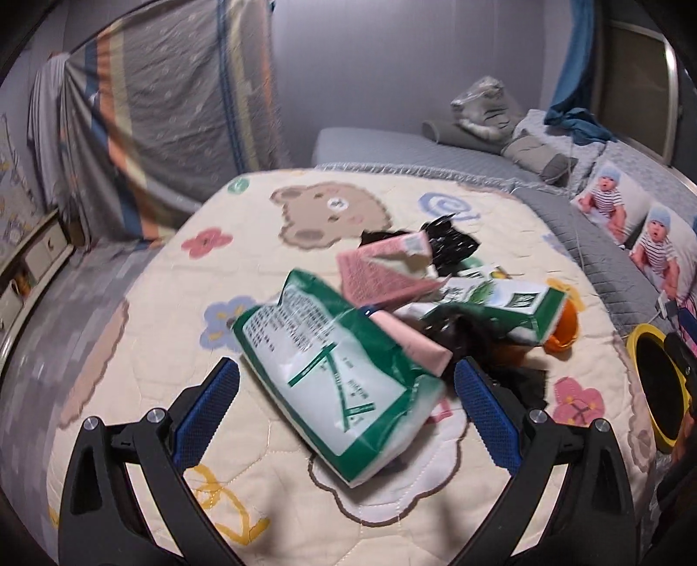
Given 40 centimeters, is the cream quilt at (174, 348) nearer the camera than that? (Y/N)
Y
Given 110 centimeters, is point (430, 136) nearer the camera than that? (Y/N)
N
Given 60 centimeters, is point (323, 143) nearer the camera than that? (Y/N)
N
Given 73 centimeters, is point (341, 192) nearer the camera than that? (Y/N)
Y
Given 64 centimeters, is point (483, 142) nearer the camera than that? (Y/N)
N
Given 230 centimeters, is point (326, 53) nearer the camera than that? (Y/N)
Y
